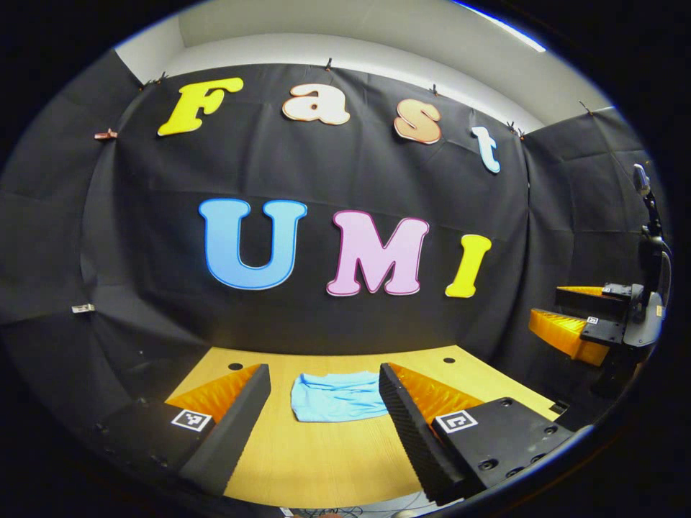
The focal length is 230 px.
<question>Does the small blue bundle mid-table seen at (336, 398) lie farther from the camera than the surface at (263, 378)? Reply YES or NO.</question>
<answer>YES</answer>
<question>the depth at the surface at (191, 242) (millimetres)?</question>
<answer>Roughly 609 mm from the viewpoint.</answer>
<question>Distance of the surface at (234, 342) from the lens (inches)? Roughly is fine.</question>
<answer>Estimated at 29 in.</answer>
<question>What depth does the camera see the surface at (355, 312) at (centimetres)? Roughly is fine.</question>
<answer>Around 80 cm.</answer>
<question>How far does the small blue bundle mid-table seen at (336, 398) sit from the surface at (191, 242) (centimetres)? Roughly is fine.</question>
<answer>It comes to 70 cm.</answer>
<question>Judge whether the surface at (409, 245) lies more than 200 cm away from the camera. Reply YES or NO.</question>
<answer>NO</answer>
